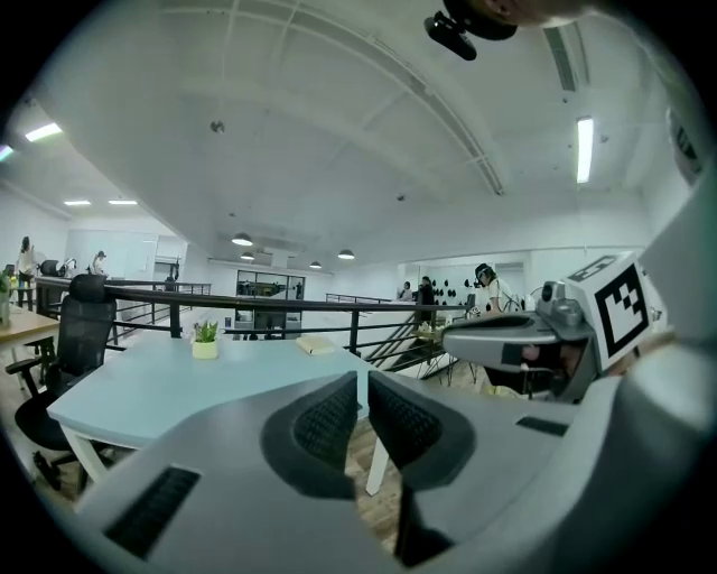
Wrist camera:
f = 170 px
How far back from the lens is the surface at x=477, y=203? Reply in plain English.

Relative to the camera, the surface at x=477, y=203 sits at a depth of 9.8 feet.

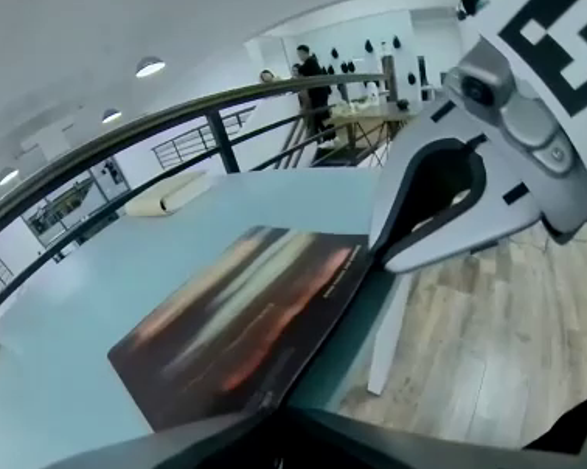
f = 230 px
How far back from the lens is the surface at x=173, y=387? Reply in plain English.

Relative to the camera, the surface at x=173, y=387 sits at a depth of 0.4 feet.

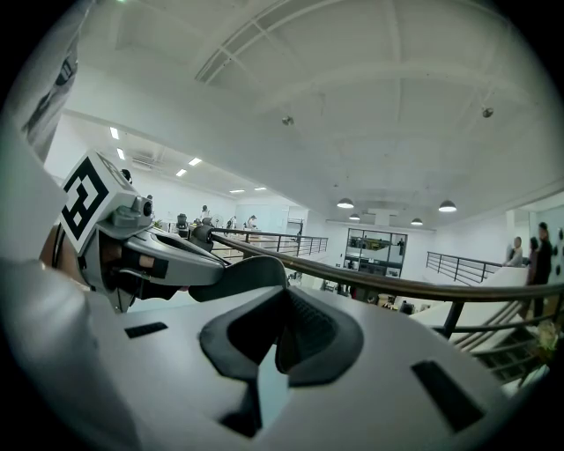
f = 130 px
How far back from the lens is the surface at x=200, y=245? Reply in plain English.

Relative to the camera, the surface at x=200, y=245 sits at a depth of 4.0 feet.

